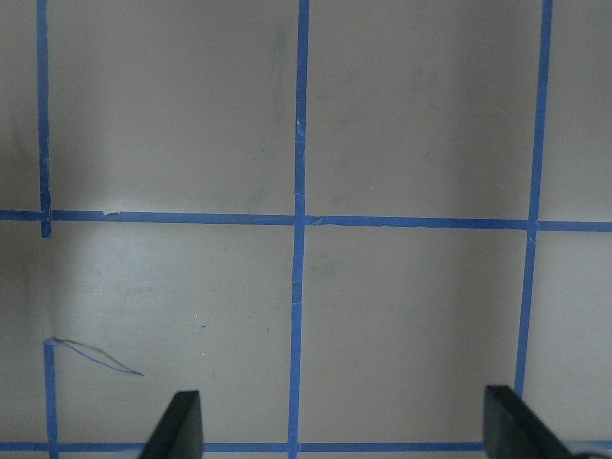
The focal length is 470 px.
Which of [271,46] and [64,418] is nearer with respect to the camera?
[271,46]

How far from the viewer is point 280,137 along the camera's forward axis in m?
0.454

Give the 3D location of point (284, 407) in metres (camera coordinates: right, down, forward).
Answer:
(-0.022, 0.186, 0.485)

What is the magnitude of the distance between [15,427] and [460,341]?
0.467 meters

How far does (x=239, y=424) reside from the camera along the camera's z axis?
484mm

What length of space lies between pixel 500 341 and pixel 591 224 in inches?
6.02

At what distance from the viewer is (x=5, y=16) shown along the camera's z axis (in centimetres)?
42.8

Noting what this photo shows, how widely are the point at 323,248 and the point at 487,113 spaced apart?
0.211m

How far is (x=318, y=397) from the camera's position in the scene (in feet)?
1.593

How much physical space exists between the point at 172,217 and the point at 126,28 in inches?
7.16

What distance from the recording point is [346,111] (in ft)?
1.491

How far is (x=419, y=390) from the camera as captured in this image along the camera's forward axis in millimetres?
491

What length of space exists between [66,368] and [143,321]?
92 millimetres

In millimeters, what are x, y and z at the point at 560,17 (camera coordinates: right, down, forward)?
(250, -208, 455)

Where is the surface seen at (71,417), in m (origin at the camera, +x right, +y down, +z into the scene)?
(-0.240, 0.193, 0.474)

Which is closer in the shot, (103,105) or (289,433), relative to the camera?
(103,105)

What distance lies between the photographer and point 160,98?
1.456 ft

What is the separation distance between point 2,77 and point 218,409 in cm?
38.5

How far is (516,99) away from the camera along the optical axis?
0.462 metres

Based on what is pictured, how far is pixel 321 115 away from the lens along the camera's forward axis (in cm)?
45.4
